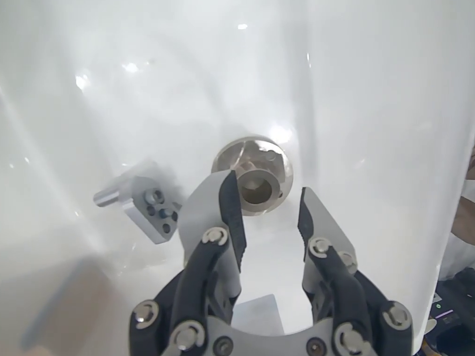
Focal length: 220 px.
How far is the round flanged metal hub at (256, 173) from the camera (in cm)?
14.2
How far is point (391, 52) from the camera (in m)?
0.146
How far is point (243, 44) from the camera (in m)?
0.125
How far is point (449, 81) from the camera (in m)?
0.162
